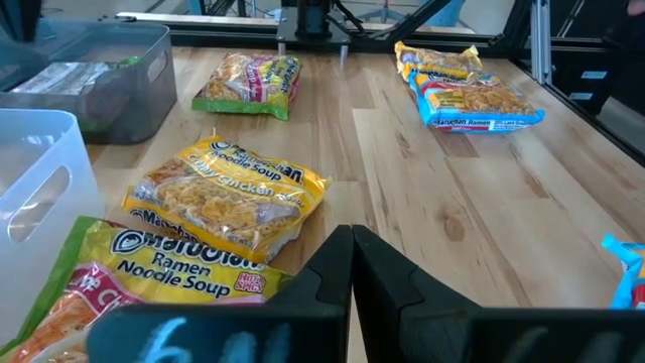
So how far away from us is pixel (159, 248) in this picture in mm? Format: JSON
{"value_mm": 206}
Find the distance between pixel (111, 229) and the camera. In mm, please. Format: JSON
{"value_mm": 212}
depth from camera for pixel (311, 174)
In mm, please. Format: JSON
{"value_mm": 287}
For this image, is pixel (358, 172) less than 200 mm away from the camera? Format: JSON
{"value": false}
Checking: how far is pixel (175, 160) from my camera right now in mm? Format: JSON
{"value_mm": 278}
